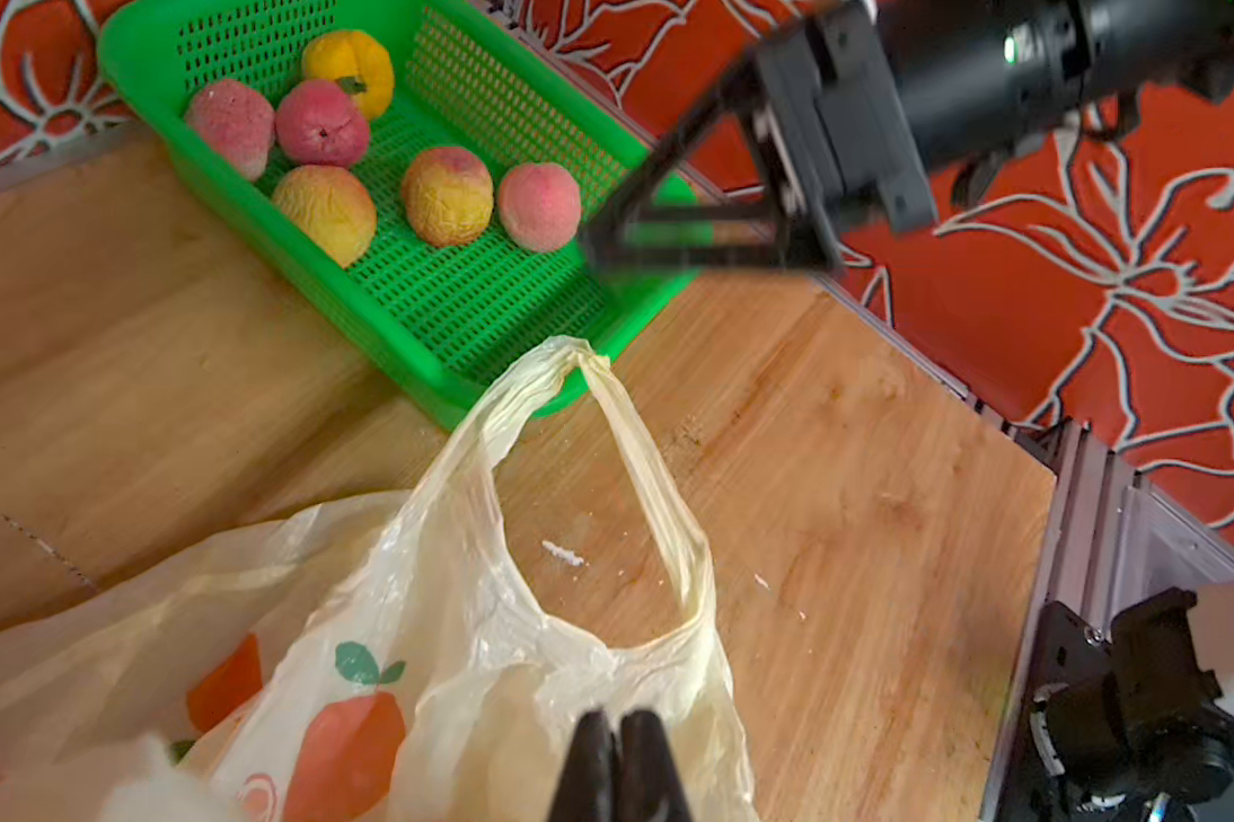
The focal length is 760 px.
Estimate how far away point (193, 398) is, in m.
0.449
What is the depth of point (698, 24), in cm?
75.8
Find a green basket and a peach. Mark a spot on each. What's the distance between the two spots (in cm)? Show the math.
Green basket: pixel (443, 315), depth ≈ 54.4 cm
Peach: pixel (443, 183), depth ≈ 54.3 cm
Gap in the image plane ≈ 8.8 cm
Depth gap = 54.4 - 54.3 = 0.1 cm
Total distance = √(gap in the image plane² + depth gap²) = √(8.8² + 0.1²) = 8.8 cm
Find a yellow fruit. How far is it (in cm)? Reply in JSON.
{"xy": [346, 55], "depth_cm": 58.5}
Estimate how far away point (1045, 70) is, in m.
0.217
